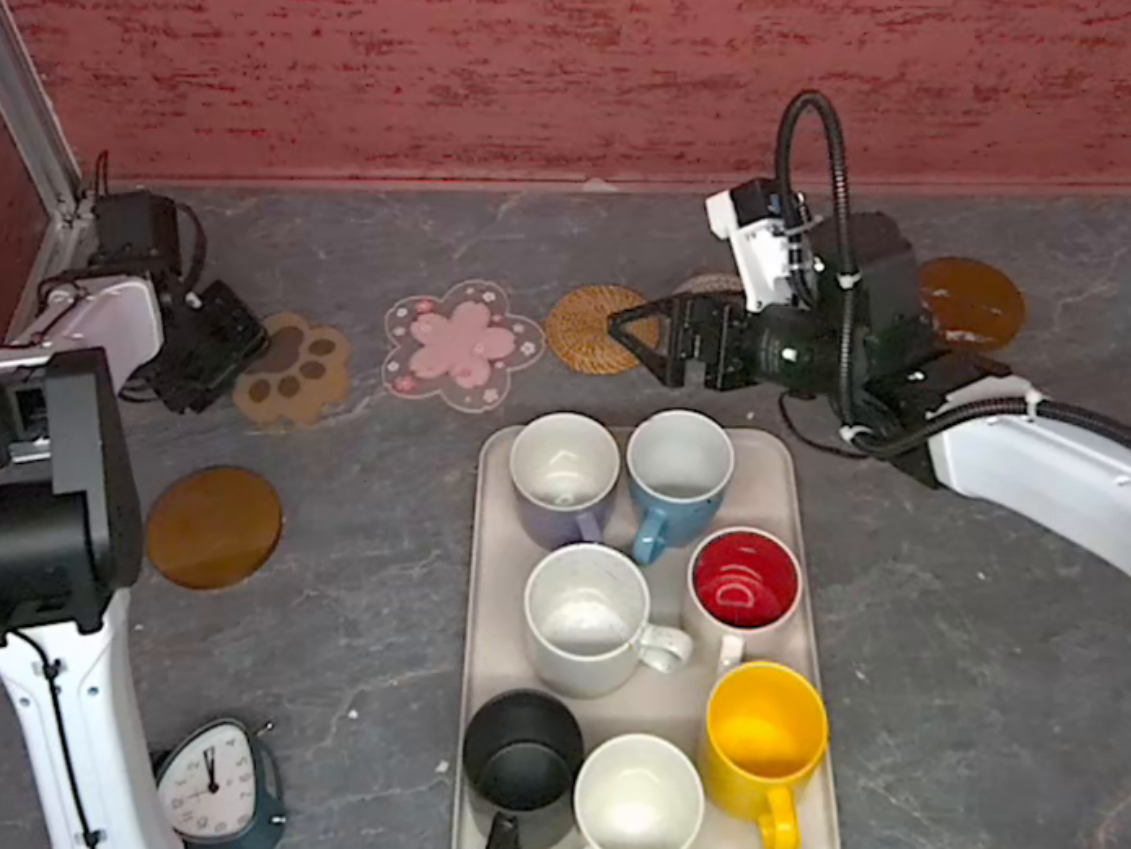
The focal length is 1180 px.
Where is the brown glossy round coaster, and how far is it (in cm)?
(968, 300), 113.6 cm
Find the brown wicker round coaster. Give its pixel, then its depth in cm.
(579, 333), 111.4 cm
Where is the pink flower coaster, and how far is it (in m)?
(462, 346), 1.113 m
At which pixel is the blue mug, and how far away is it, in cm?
(682, 463), 95.7 cm
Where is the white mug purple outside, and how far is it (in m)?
(564, 466), 0.989 m
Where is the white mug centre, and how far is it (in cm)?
(589, 623), 92.6 cm
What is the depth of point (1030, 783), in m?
0.863
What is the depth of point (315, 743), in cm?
87.9
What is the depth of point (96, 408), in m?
0.604
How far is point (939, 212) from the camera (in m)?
1.226
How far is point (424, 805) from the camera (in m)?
0.851
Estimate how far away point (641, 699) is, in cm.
88.8
